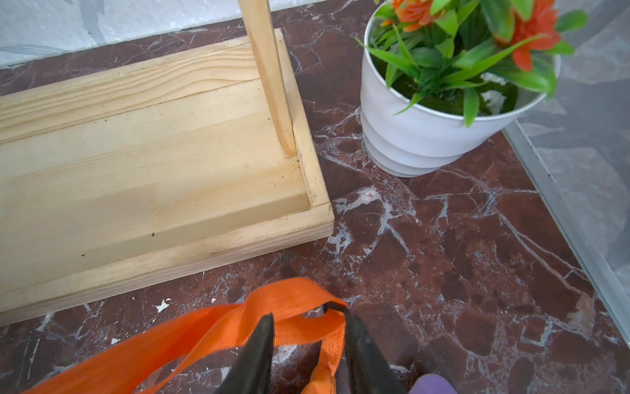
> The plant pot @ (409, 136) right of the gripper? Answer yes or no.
yes
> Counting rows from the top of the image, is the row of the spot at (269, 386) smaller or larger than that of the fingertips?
The row number is larger for the spot at (269, 386).
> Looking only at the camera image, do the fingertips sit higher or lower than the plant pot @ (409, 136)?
The fingertips are lower in the camera image.
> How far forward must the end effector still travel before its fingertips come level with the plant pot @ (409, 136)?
Around 4.3 in to go.
